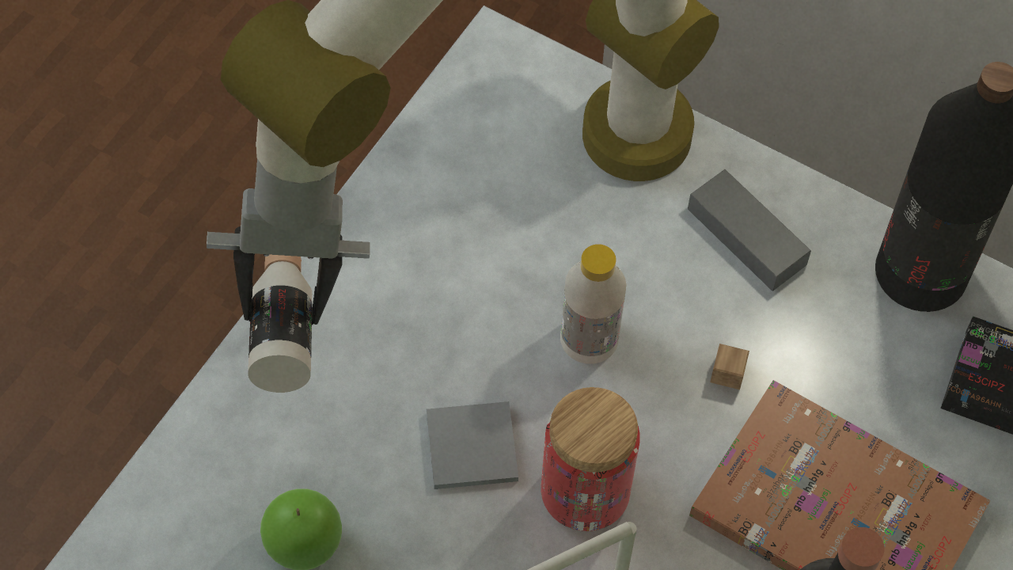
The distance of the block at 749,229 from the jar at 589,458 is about 0.35 meters.
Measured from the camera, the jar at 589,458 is 1.59 meters away.
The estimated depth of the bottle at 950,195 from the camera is 1.66 meters.
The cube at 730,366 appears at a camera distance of 1.76 meters.
